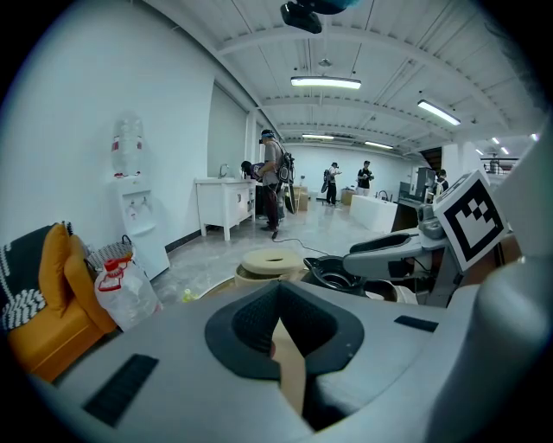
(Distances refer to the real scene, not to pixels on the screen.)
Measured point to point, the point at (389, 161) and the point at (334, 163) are 2609 millimetres apart.
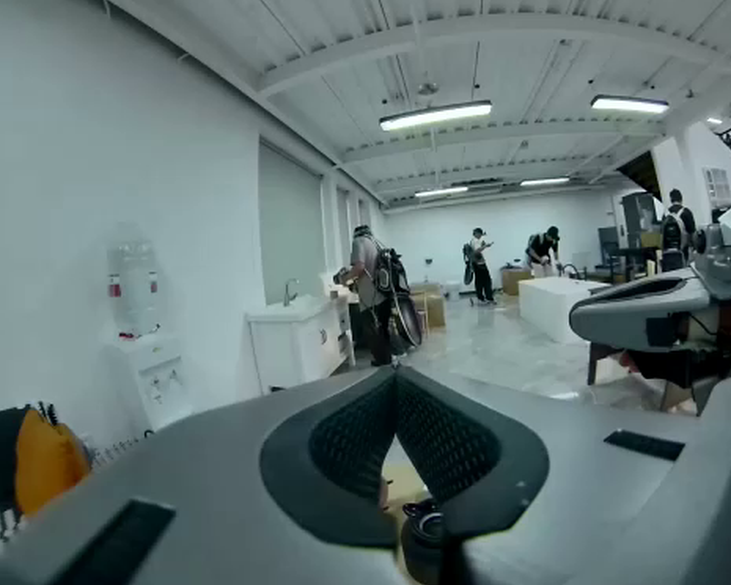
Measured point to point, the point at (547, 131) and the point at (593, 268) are 3564 millimetres apart.
